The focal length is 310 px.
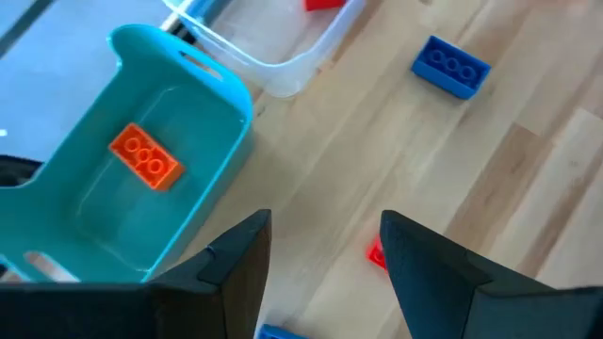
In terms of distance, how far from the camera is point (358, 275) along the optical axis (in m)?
0.278

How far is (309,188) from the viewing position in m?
0.294

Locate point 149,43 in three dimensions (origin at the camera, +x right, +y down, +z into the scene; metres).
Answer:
(-0.132, -0.110, 0.258)

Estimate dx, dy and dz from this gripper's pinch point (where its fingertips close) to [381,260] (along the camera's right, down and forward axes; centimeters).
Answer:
(5.8, 5.8, 15.7)

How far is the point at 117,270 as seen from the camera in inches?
10.94

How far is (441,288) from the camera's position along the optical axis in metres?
0.069

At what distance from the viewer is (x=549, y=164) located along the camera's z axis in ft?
0.940

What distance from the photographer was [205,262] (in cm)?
6.7

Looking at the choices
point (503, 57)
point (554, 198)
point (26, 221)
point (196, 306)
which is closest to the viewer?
point (196, 306)

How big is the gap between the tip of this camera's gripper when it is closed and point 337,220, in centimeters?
18.1

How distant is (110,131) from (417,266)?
0.308 m

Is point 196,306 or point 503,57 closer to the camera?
point 196,306

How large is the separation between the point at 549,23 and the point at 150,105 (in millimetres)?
419

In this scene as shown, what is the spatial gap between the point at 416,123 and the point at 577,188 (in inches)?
6.22

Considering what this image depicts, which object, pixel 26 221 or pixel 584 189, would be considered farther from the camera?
pixel 584 189

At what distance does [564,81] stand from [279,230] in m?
0.318

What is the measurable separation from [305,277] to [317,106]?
0.165m

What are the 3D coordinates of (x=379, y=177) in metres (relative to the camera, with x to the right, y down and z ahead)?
(0.072, 0.005, 0.292)

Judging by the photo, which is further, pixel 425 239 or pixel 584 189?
pixel 584 189

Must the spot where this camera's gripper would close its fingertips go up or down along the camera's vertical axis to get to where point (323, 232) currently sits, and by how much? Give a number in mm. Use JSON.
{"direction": "down", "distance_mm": 37}

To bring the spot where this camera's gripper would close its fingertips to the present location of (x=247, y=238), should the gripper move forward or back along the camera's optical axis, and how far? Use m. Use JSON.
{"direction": "back", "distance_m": 0.030}

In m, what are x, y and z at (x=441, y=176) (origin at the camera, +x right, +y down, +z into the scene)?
(0.131, 0.004, 0.290)

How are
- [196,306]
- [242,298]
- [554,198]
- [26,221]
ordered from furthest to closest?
[554,198] > [26,221] > [242,298] > [196,306]

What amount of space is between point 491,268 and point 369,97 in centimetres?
26.1

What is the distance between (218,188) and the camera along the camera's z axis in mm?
250

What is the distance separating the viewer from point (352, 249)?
282mm

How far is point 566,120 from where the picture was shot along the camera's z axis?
0.293 m
